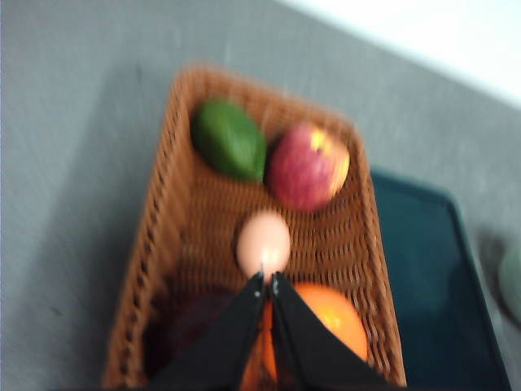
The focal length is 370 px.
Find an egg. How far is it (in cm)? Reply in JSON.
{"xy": [264, 240], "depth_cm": 29.0}
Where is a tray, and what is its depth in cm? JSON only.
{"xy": [449, 345], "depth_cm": 37.8}
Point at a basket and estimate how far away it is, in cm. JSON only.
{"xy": [196, 207], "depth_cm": 32.1}
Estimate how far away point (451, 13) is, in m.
0.615
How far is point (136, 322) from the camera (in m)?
0.206
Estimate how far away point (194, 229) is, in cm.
31.0
